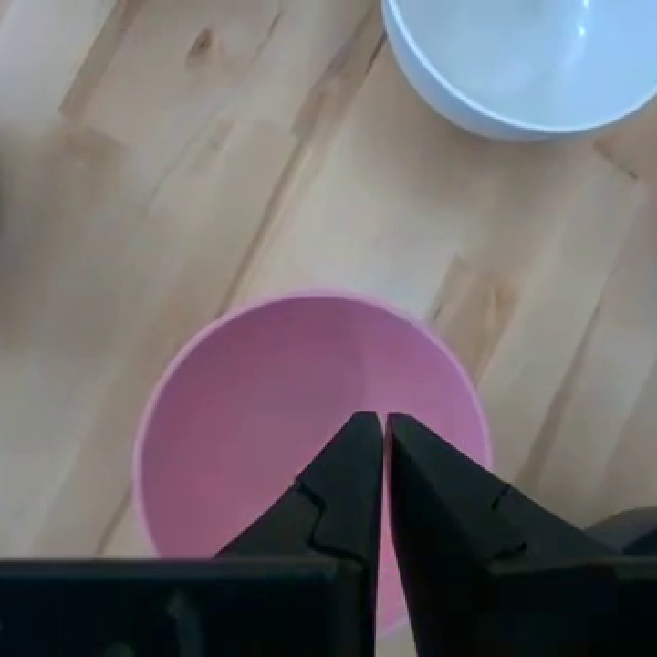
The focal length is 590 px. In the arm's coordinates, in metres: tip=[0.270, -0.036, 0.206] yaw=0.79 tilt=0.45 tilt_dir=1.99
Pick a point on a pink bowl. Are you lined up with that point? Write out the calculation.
Pink bowl: pixel (272, 420)
Spot straight below the gripper: (283, 399)
Gap right in the image: about -0.005 m
Gap up in the image: about -0.011 m
Image right, in the arm's axes = (cos(yaw), sin(yaw)) = (cos(0.79), sin(0.79)) = (0.704, 0.710)
Image up, in the arm's axes = (-sin(yaw), cos(yaw)) = (-0.710, 0.704)
Move = gap right * image right + gap up * image up = -0.005 * (0.704, 0.710) + (-0.011) * (-0.710, 0.704) = (0.004, -0.011) m
New position = tip + move = (0.270, -0.036) + (0.004, -0.011) = (0.274, -0.047) m
Length of the move = sqrt(0.004^2 + (-0.011)^2) = 0.012 m
Lined up (within 0.02 m)? 0.012 < 0.02, so yes
